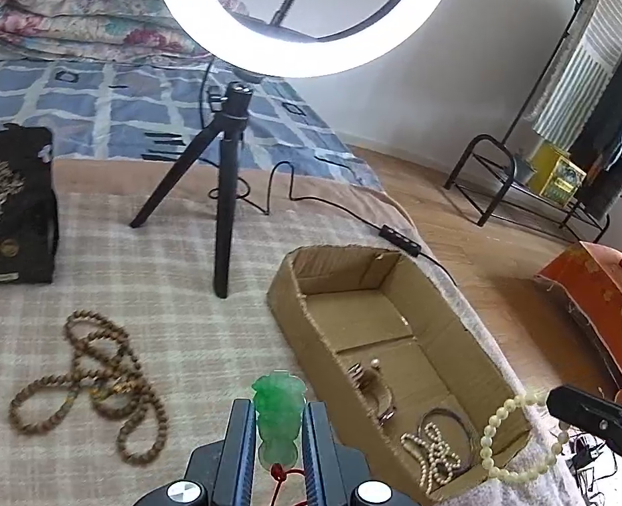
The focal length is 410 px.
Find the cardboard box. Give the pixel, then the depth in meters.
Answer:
[301,303], 0.337 meters

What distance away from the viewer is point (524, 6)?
65.41 inches

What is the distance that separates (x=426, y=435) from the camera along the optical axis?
0.34 m

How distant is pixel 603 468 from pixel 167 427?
131.3 cm

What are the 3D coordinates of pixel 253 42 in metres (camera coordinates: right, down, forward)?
(-0.042, -0.169, 0.293)

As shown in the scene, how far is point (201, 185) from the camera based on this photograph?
539 millimetres

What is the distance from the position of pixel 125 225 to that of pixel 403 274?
0.32 metres

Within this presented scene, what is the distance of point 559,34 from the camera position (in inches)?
72.16

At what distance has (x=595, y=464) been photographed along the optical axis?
35.21 inches

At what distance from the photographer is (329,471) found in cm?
8.2

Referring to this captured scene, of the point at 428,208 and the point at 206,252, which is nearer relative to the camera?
the point at 206,252

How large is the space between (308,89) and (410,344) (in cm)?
153.2

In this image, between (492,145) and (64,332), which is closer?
(64,332)

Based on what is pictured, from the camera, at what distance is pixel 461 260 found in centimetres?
148.0

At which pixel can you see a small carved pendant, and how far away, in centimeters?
[278, 425], 11.0 centimeters

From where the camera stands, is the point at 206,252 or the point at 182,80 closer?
the point at 206,252

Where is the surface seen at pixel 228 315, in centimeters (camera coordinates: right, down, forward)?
(-7.8, 5.8, 38.0)

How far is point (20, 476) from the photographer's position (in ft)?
0.62

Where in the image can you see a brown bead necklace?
(102, 382)

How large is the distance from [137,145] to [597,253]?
69.21 inches
